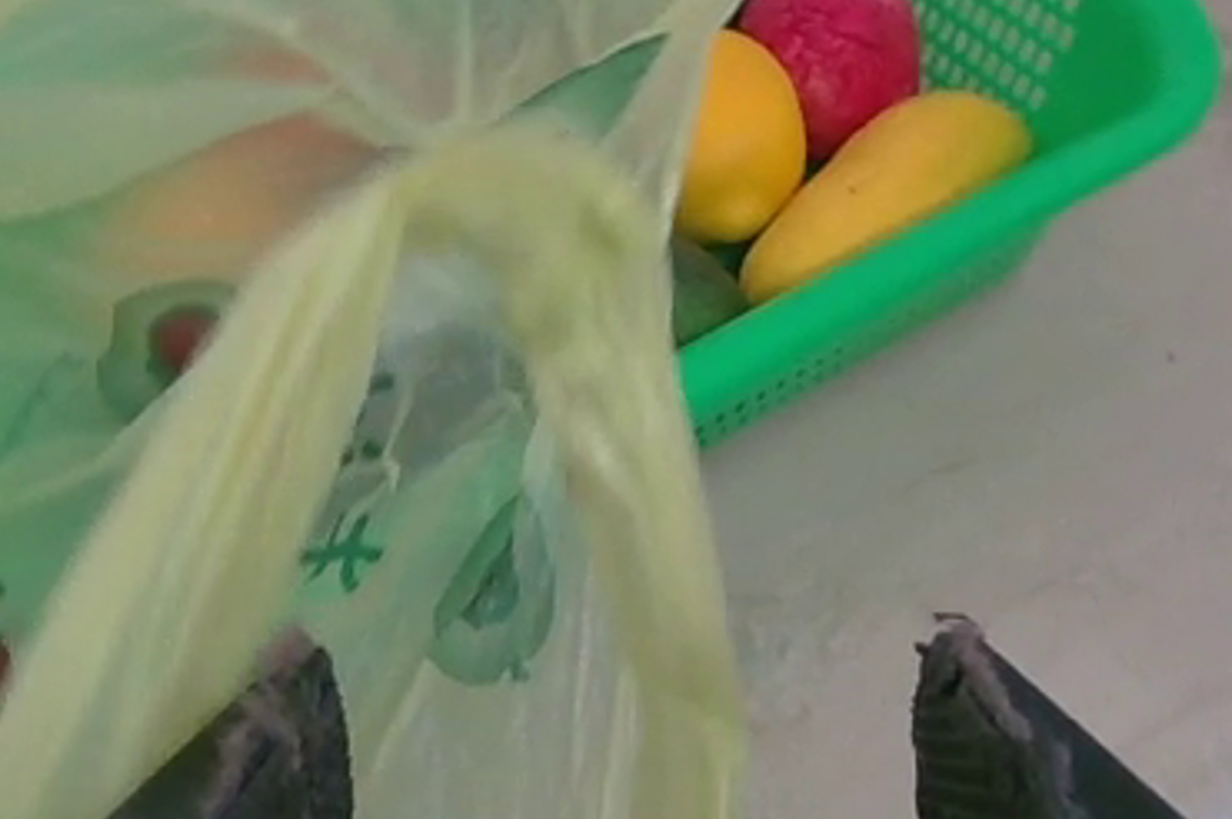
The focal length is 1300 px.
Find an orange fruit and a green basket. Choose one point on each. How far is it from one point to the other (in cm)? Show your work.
Orange fruit: pixel (747, 131), depth ≈ 41.2 cm
Green basket: pixel (1053, 18), depth ≈ 42.9 cm
Offset in the image plane ≈ 11.1 cm
Depth offset = 42.9 − 41.2 = 1.7 cm
Straight-line distance = √(offset in the image plane² + depth offset²) = √(11.1² + 1.7²) = 11.2 cm
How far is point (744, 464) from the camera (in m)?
0.393
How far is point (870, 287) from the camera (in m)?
0.318
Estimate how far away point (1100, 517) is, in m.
0.382
